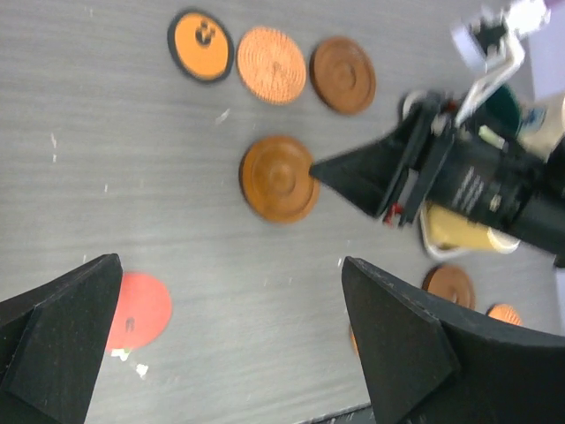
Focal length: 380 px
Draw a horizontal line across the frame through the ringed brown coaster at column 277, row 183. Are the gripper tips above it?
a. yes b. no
b
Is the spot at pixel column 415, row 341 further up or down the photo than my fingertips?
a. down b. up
a
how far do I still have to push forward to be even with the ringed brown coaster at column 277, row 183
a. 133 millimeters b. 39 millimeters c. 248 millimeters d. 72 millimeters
c
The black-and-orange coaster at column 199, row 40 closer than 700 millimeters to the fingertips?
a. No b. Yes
b
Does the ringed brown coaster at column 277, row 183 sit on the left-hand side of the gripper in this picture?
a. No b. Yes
a
